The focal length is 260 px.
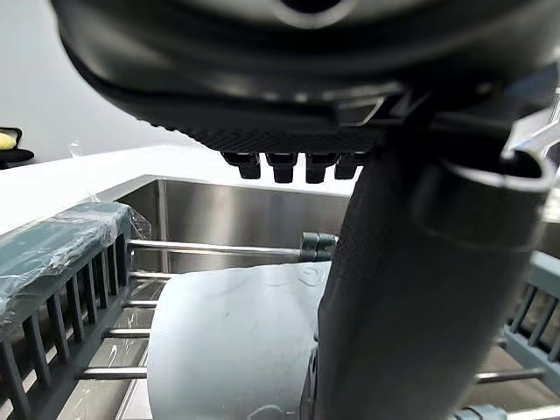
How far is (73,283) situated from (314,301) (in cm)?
9.2

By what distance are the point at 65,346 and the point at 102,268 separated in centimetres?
3.3

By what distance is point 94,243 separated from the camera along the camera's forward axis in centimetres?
10.5

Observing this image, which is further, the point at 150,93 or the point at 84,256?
the point at 84,256

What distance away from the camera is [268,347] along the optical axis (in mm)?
82

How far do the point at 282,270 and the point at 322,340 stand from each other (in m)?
0.04

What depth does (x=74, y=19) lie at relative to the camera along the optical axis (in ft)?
0.13

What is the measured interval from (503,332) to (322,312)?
14.9 centimetres

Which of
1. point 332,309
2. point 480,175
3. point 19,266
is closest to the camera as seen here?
point 480,175

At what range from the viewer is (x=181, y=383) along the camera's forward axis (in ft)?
0.26

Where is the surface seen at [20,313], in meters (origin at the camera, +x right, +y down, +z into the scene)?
(-0.073, 0.024, 0.069)

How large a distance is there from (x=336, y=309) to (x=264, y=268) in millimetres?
45

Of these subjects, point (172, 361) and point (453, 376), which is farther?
point (172, 361)

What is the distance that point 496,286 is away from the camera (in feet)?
0.14

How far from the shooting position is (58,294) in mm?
87

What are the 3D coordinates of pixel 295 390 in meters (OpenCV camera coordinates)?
(0.001, 0.049, 0.076)

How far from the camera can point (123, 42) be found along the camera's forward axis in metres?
0.04

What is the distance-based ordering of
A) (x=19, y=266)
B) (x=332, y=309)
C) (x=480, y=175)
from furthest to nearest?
(x=19, y=266), (x=332, y=309), (x=480, y=175)

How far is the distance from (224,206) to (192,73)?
334 millimetres

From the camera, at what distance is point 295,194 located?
1.255ft

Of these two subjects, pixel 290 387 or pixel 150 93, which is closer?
pixel 150 93

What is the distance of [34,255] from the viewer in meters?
0.09

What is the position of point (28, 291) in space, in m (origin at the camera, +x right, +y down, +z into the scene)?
(-0.080, 0.021, 0.078)
